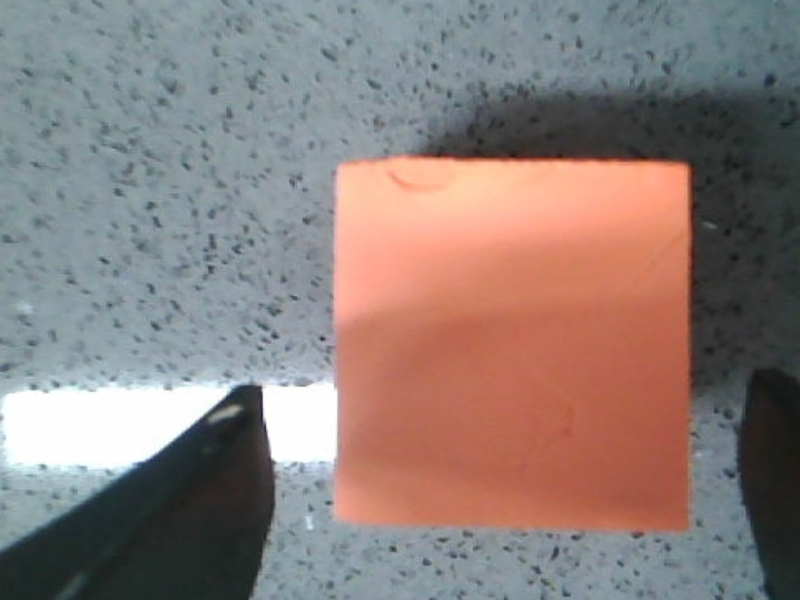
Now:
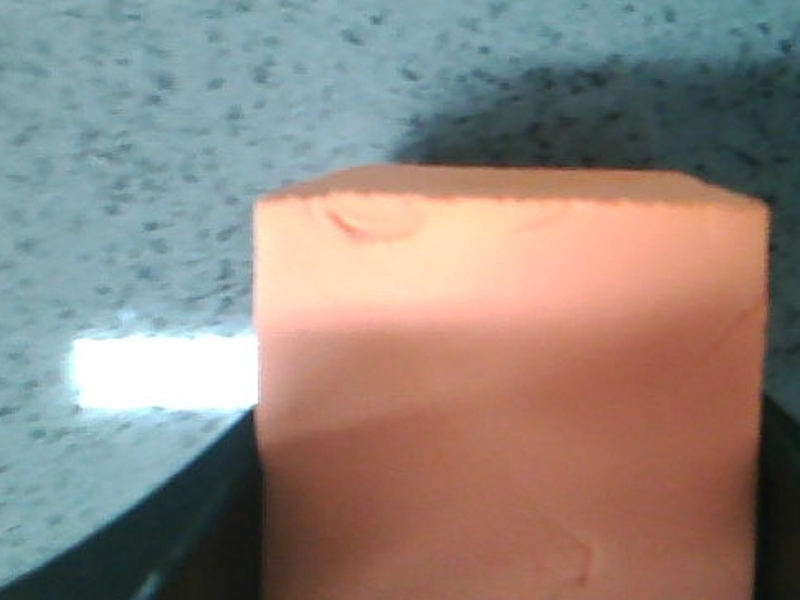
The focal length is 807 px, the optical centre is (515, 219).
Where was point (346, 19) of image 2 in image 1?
[324, 40]
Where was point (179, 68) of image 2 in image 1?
[186, 76]
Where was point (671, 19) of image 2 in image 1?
[580, 45]
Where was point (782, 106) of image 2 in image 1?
[665, 113]
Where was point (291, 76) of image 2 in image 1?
[277, 85]
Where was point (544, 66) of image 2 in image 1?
[481, 80]
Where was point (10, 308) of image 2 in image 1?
[32, 272]
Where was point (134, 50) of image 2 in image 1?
[149, 61]
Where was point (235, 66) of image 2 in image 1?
[232, 76]
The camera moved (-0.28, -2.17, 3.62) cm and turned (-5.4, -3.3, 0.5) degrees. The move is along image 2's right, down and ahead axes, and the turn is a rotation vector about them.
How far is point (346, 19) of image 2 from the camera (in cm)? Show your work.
Same point in image 1: (324, 40)
Lens distortion: small
Without the rotation = (324, 40) rotated by (5.4, 3.3, -0.5) degrees = (366, -38)
Shift in y = -38 − 19 = -57 px
Pixels from centre = -38 − 219 = -257 px
Depth = (focal length × move down − pixels from centre × move ahead) ÷ shift = (807 × (-2.17) − (-257) × 3.62) ÷ (-57) = (-1751.19 − (-930.34)) ÷ (-57) = -820.85 ÷ (-57) = 14.4 cm
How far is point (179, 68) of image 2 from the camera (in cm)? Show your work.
Same point in image 1: (186, 76)
Lens distortion: small
Without the rotation = (186, 76) rotated by (5.4, 3.3, -0.5) degrees = (231, 3)
Shift in y = 3 − 68 = -65 px
Pixels from centre = 3 − 219 = -216 px
Depth = (focal length × move down − pixels from centre × move ahead) ÷ shift = (807 × (-2.17) − (-216) × 3.62) ÷ (-65) = (-1751.19 − (-781.92)) ÷ (-65) = -969.27 ÷ (-65) = 14.9 cm
